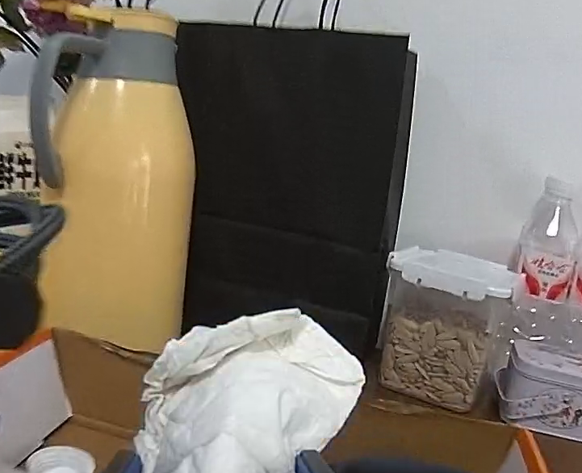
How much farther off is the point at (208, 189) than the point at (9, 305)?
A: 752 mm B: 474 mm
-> B
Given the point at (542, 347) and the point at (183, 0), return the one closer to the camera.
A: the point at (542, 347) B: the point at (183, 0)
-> A
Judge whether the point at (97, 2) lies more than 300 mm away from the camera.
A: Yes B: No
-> A
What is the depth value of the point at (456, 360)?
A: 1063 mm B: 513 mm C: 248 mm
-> B
